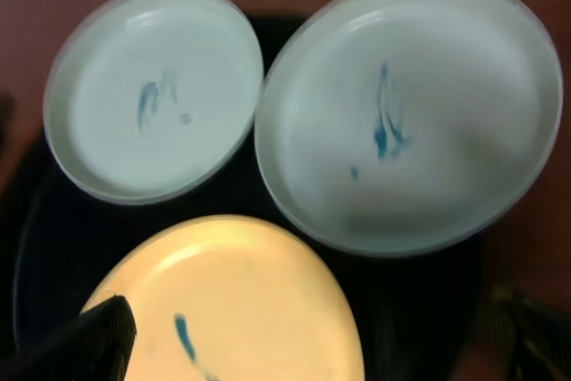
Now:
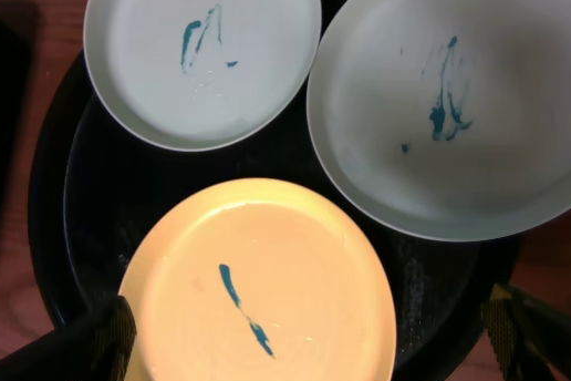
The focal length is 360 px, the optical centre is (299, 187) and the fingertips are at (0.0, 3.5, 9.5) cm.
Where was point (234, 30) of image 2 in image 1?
[186, 89]
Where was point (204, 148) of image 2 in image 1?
[160, 199]
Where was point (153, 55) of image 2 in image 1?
[111, 118]
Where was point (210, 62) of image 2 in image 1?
[165, 119]
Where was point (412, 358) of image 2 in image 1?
out of view
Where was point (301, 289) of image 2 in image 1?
[262, 333]
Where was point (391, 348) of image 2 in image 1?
out of view
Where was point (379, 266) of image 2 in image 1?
[341, 297]
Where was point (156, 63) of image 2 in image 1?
[114, 125]
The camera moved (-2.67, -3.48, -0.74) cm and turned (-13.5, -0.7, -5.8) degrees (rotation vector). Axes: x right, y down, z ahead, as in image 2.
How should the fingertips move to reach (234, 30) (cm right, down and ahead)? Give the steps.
Match in image 1: (186, 89)
Lens distortion: small
Corrected for the turn = (186, 89) rotated by (13.5, 0.7, 5.8) degrees = (195, -22)
Shift in y = -22 - 30 = -52 px
Pixels from centre = -22 - 187 = -209 px
Depth = (focal length * move down - pixels from centre * move ahead) / shift = (360 * (-3.48) - (-209) * (-0.74)) / (-52) = (-1252.8 - 154.66) / (-52) = -1407.46 / (-52) = 27.1 cm
Right of the camera: about -5.0 cm
Down from the camera: about -11.9 cm
Offset = (right, down, depth) - fingertips = (-5.0, -11.9, 27.1) - (0.0, 3.5, 9.5) = (-5.0, -15.4, 17.6) cm
Between the fingers? no
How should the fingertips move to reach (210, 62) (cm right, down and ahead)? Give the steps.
Match in image 1: (165, 119)
Lens distortion: small
Corrected for the turn = (165, 119) rotated by (13.5, 0.7, 5.8) degrees = (172, 11)
Shift in y = 11 - 62 = -51 px
Pixels from centre = 11 - 187 = -176 px
Depth = (focal length * move down - pixels from centre * move ahead) / shift = (360 * (-3.48) - (-176) * (-0.74)) / (-51) = (-1252.8 - 130.24) / (-51) = -1383.04 / (-51) = 27.1 cm
Right of the camera = (x - centre x) * depth / focal length = (210 - 299) * 27.1 / 360 = -6.7 cm
Down from the camera = (y - centre y) * depth / focal length = (62 - 187) * 27.1 / 360 = -9.4 cm
Offset = (right, down, depth) - fingertips = (-6.7, -9.4, 27.1) - (0.0, 3.5, 9.5) = (-6.7, -12.9, 17.6) cm
Between the fingers? no
